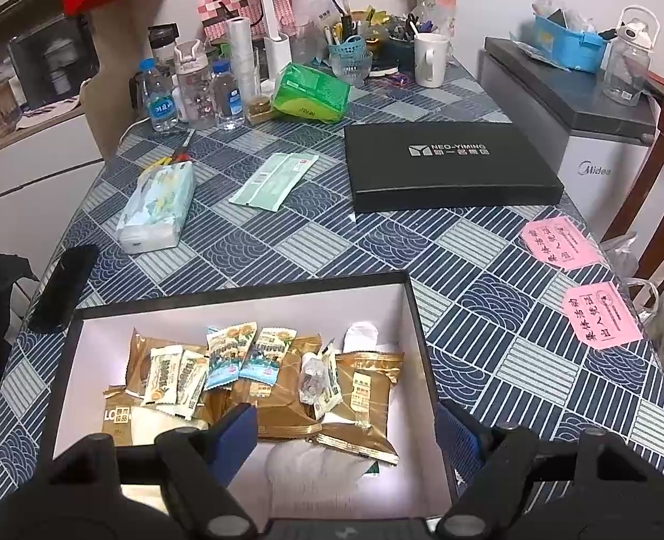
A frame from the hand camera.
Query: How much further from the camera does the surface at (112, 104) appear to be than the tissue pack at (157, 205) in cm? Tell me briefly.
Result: The surface at (112, 104) is 36.3 cm farther back.
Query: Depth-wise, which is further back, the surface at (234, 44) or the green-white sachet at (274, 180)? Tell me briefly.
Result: Probably the surface at (234, 44).
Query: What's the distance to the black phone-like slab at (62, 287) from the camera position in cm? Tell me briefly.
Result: Its depth is about 50.6 cm.
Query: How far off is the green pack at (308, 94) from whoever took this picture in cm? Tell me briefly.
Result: That's 70.9 cm.
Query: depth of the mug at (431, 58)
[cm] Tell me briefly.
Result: Depth: 80.0 cm.
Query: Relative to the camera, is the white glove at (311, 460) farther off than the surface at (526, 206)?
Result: no
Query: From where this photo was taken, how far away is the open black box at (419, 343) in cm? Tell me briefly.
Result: 29.6 cm.
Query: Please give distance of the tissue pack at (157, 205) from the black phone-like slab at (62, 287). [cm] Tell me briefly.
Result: Roughly 19.3 cm.
